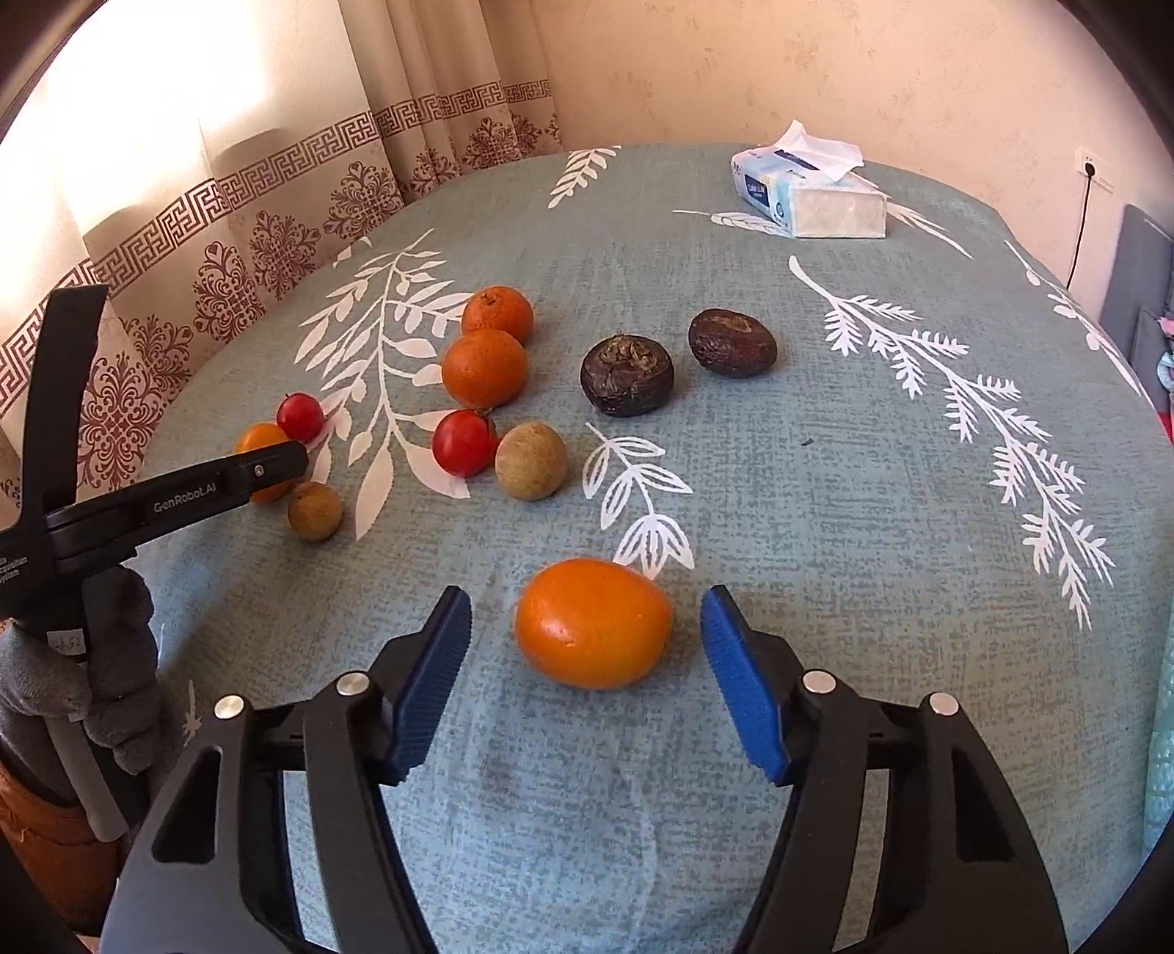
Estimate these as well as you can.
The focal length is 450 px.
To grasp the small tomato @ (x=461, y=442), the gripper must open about 3 centimeters.
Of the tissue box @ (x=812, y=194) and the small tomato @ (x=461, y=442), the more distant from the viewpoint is the tissue box.
